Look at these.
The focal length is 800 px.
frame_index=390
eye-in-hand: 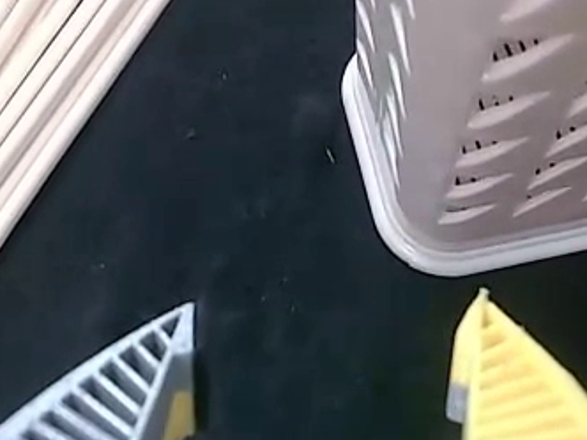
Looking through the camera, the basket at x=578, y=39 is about 12 cm away.
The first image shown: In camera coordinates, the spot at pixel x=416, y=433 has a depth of 19 cm.
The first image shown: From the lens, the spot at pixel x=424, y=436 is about 19 cm away.
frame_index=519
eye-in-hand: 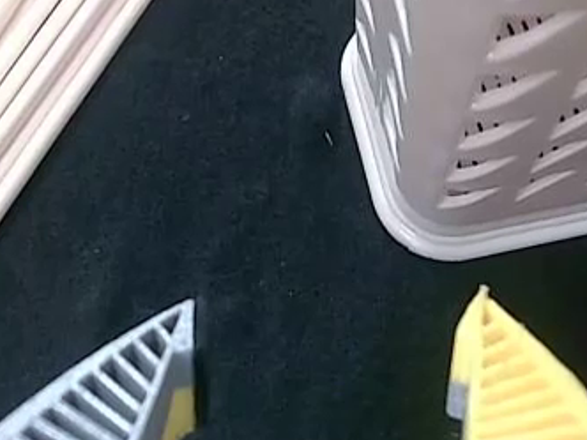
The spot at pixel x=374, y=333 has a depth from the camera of 20 cm.
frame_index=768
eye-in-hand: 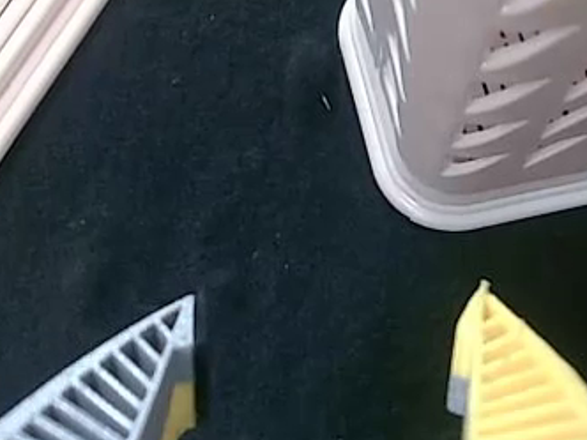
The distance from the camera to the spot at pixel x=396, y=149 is 18 cm.
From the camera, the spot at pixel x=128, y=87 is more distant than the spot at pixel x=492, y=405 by 10 cm.
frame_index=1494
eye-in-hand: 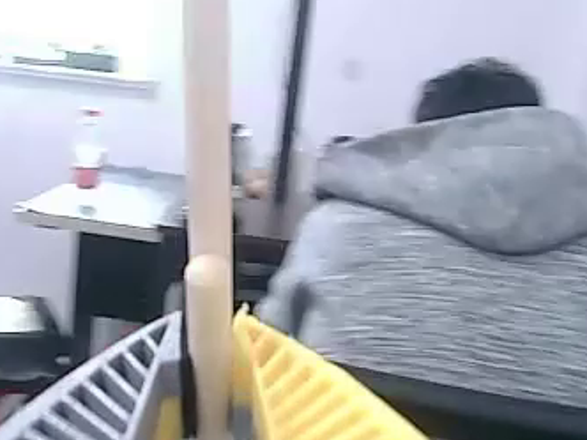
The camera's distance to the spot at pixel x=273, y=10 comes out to 195 cm.
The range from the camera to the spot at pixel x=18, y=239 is 213 cm.
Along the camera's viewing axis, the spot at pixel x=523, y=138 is 88 cm out.
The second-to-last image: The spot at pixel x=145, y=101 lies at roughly 21 cm from the camera.
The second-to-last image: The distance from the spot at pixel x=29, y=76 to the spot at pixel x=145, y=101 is 3 cm.
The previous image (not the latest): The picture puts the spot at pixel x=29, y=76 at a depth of 21 cm.
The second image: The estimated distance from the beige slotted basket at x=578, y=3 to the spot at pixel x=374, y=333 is 10 cm.
